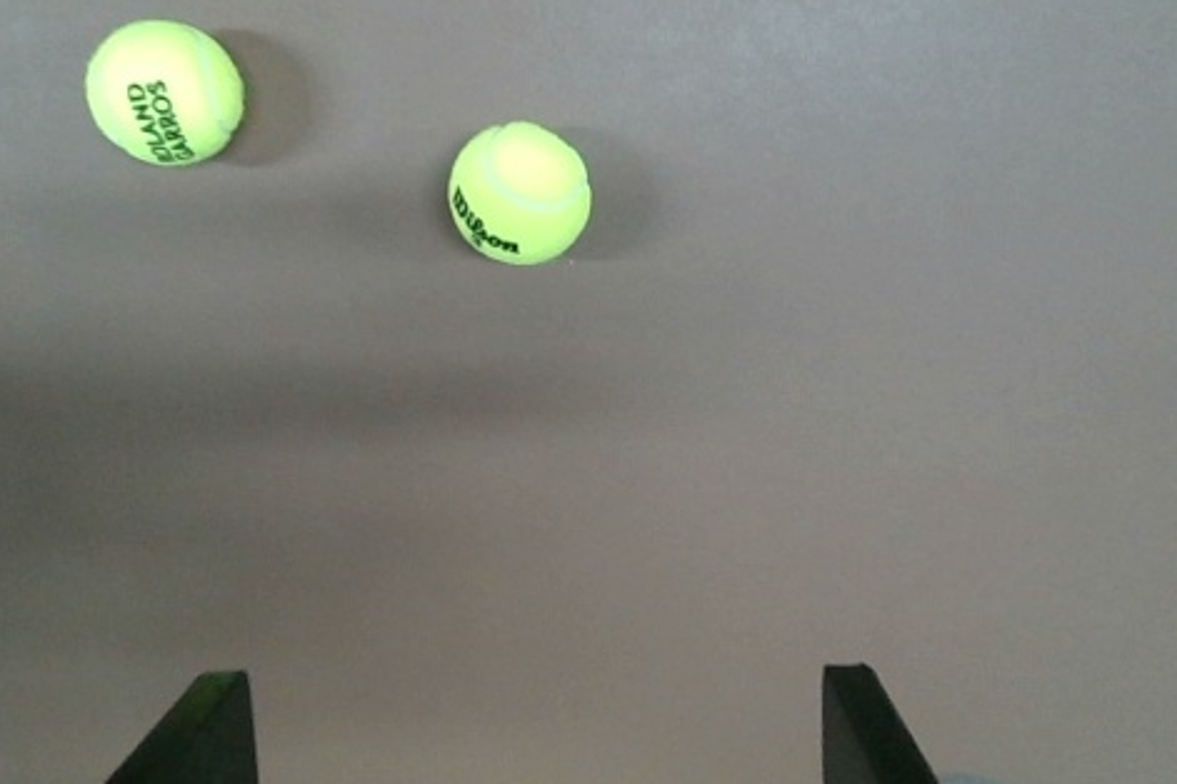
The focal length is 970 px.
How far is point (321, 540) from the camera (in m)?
0.55
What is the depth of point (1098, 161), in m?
0.49
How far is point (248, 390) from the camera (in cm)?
52.7
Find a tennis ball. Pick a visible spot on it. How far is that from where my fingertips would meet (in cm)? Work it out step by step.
Where the fingertips would meet: pixel (539, 685), depth ~ 16.4 cm
Tennis ball: pixel (161, 81), depth ~ 42.9 cm
Ahead = object depth - fingertip depth = 42.9 - 16.4 = 26.5 cm
Right of the fingertips ~ -18.6 cm
Down from the fingertips ~ -17.3 cm
Straight-line distance = sqrt(ahead**2 + right**2 + down**2) = sqrt(26.5**2 + (-18.6)**2 + (-17.3)**2) = 36.7 cm
